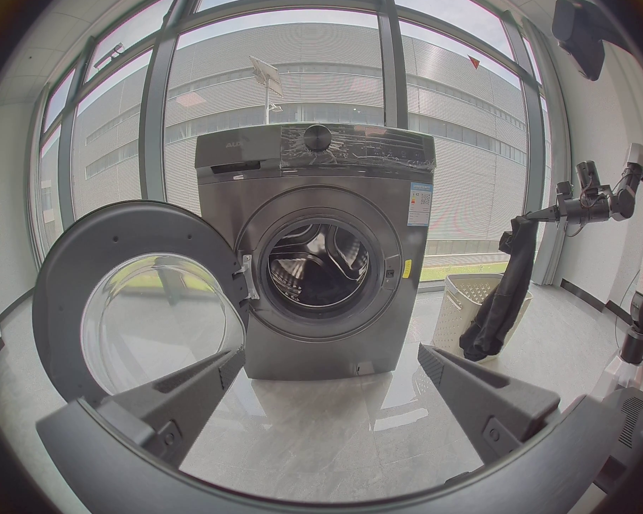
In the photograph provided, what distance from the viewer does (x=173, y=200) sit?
999 mm

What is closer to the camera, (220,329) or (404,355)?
(220,329)

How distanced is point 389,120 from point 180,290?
3.855ft

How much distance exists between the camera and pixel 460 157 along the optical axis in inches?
37.69

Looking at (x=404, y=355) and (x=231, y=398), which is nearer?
(x=231, y=398)

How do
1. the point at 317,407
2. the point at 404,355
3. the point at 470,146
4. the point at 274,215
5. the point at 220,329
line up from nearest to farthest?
the point at 220,329
the point at 274,215
the point at 317,407
the point at 404,355
the point at 470,146

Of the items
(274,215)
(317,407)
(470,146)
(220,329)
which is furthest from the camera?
(470,146)

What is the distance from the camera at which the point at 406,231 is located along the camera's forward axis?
44.6 cm

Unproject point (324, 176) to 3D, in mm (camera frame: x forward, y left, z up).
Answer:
(391, -7, 179)

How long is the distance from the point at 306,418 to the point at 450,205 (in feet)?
4.678

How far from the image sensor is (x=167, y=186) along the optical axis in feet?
3.162

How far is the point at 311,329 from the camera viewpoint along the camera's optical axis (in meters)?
0.545

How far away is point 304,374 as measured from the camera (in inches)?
24.31

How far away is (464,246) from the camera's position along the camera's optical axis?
1199 millimetres

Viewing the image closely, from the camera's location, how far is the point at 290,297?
1.942ft

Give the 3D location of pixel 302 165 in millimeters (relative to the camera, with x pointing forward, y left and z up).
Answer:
(377, 43, 200)

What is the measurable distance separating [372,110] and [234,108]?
0.814 metres

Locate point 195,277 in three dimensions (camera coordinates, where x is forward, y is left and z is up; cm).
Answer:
(28.9, 22.3, -3.6)

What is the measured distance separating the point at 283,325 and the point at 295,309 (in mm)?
62

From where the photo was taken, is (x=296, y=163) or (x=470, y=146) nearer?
(x=296, y=163)

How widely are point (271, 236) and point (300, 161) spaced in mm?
187

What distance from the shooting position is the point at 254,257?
459 millimetres

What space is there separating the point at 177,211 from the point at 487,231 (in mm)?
1840
